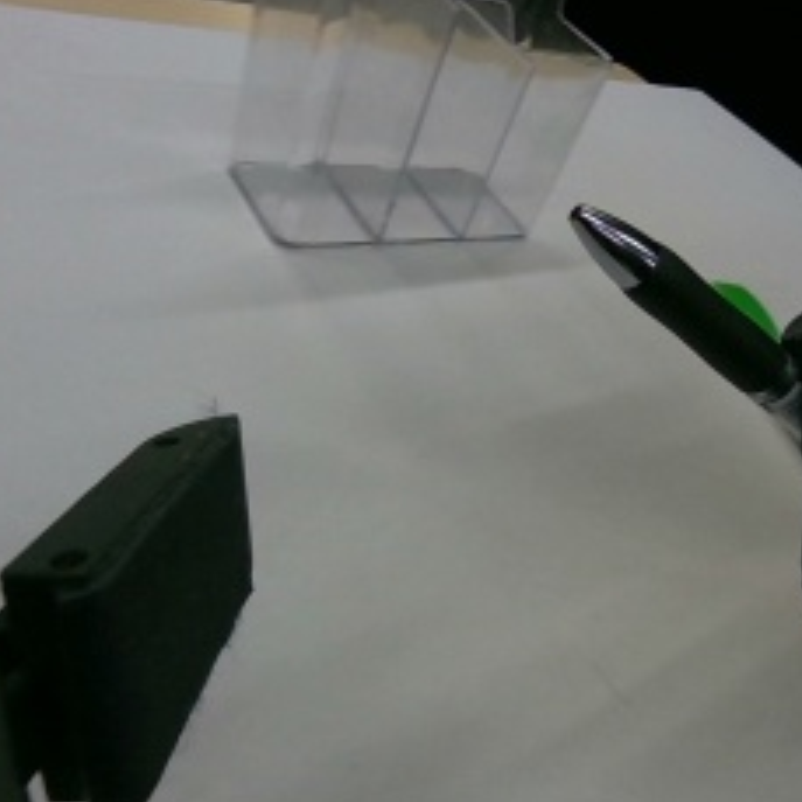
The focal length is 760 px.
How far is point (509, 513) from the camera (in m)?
0.23
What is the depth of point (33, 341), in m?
0.21
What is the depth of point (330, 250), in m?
0.29
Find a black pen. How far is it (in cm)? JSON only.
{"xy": [635, 260], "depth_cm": 13.3}
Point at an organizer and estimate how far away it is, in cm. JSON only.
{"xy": [422, 85], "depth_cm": 26.0}
